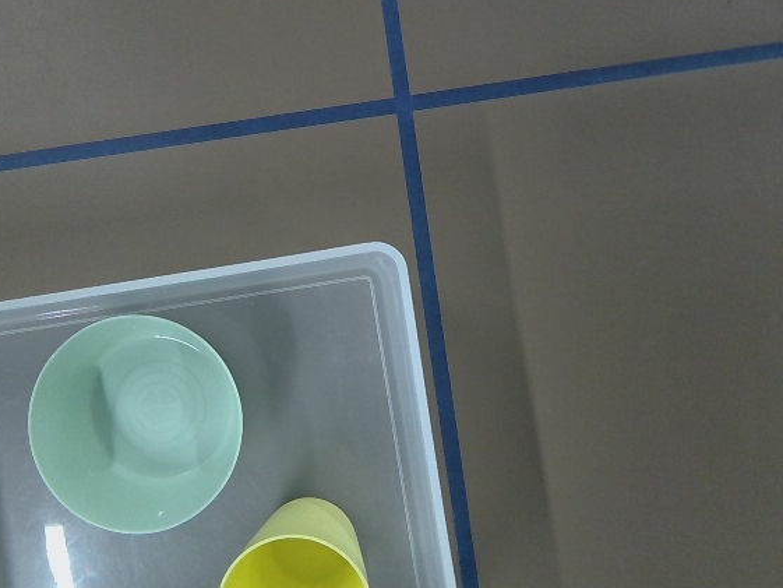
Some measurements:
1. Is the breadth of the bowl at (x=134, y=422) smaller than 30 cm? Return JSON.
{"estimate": true}
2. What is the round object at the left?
It is a pale green bowl.
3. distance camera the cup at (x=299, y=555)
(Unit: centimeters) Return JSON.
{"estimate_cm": 38.4}
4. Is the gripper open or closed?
Can't tell, no gripper visible
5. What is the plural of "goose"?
Geese
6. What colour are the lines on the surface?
The lines are blue.
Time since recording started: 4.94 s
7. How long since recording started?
It has been 4.94 s since recording started.
